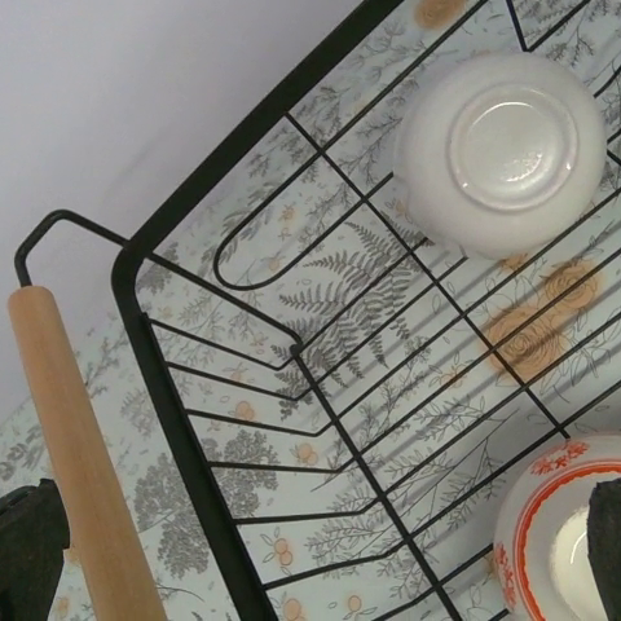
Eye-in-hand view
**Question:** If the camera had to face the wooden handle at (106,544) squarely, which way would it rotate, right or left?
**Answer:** left

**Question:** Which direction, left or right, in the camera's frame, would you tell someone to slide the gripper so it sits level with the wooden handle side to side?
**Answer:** left

